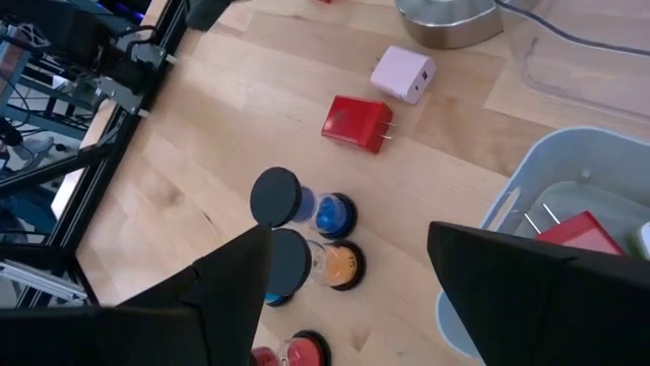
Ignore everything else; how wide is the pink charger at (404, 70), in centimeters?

4.9 centimeters

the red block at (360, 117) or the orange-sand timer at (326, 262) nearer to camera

The orange-sand timer

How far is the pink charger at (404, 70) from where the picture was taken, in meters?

0.297 meters

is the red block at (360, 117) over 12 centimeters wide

No

